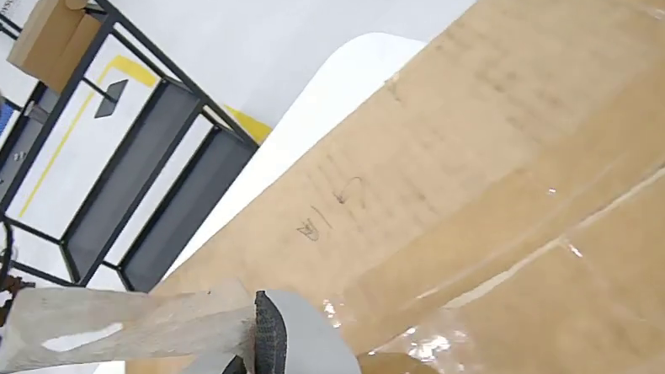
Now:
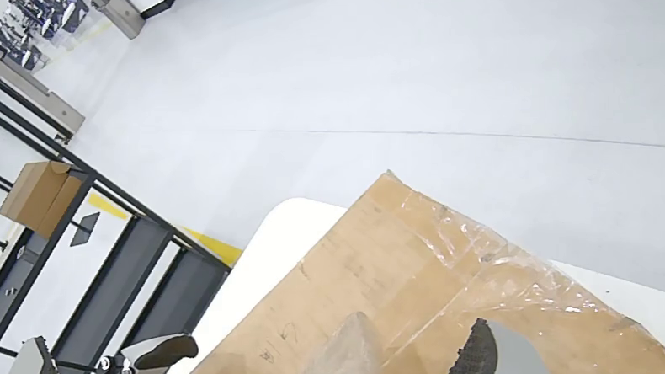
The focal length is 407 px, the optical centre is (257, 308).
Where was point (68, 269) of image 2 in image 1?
[89, 145]
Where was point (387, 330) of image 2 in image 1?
[558, 183]
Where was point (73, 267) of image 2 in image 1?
[94, 143]
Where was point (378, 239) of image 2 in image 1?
[549, 22]
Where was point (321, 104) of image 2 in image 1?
out of view
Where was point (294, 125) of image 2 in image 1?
out of view
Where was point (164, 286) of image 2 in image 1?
[192, 167]
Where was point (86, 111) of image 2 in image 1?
out of view
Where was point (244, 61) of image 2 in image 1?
out of view
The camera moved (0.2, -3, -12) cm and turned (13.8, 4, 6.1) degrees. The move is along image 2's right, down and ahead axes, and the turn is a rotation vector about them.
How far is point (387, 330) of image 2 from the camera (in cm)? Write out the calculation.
In image 1: (558, 183)
Lens distortion: too large to triangulate
Depth ≈ 25.1 cm
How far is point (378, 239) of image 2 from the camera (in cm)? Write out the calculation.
In image 1: (549, 22)
Lens distortion: too large to triangulate
Depth ≈ 28.7 cm
